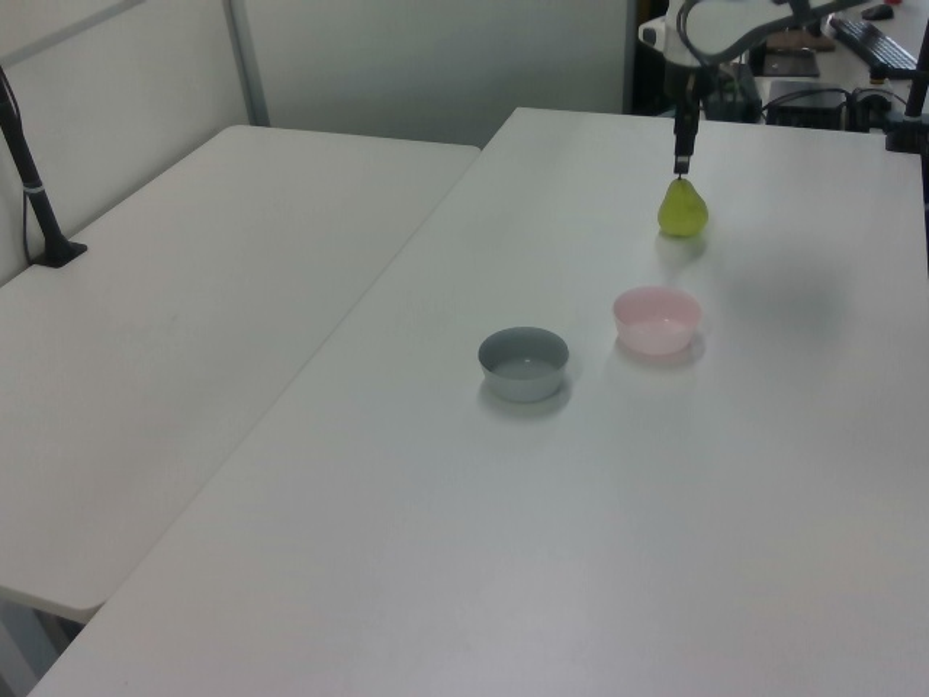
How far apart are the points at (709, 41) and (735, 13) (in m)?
0.04
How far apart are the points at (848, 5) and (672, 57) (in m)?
0.29
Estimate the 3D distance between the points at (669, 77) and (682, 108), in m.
0.05
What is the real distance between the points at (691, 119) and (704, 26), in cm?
19.8
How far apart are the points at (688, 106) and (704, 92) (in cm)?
2.9
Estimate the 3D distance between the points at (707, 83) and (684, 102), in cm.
4.0
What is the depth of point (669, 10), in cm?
120.5
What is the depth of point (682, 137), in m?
1.27
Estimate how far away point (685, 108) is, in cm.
127.6
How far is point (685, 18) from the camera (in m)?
1.09
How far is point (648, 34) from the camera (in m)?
1.27
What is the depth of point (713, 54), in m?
1.09
